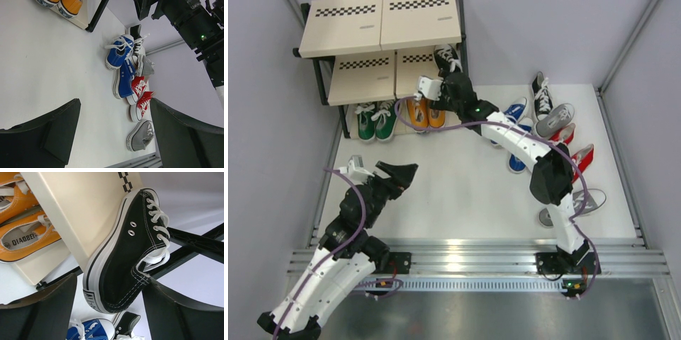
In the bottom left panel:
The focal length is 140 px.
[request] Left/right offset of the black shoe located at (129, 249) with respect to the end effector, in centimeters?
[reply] Right: 2 cm.
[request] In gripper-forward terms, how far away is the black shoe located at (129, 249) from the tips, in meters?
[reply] 0.02 m.
